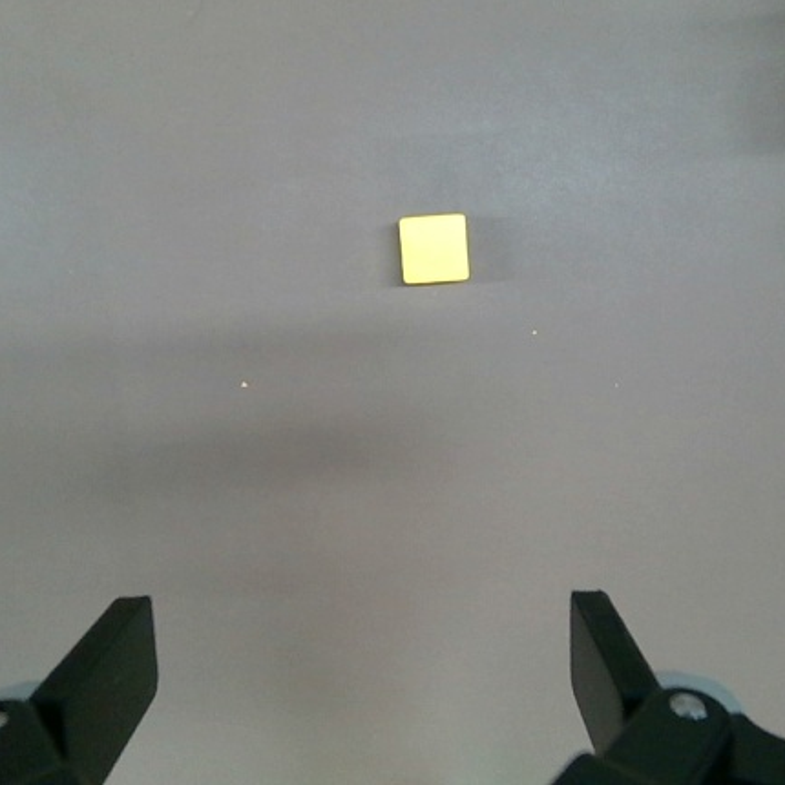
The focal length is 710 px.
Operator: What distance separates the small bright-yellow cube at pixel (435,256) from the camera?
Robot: about 53.3 centimetres
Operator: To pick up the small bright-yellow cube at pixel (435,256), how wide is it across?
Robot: about 4.8 centimetres
